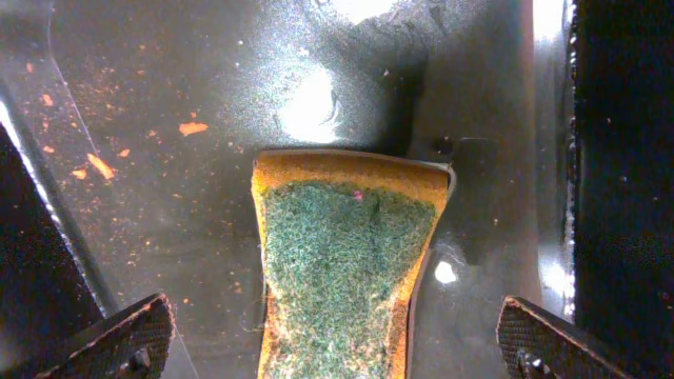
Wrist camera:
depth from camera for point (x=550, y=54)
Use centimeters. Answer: about 9.3 cm
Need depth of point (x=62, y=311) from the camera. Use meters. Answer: about 0.123 m
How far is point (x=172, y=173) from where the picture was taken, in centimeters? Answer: about 11.5 cm
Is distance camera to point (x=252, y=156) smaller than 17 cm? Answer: yes
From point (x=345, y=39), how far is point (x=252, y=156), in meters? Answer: about 0.046 m
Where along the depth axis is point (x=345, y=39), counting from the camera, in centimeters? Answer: about 9.7 cm
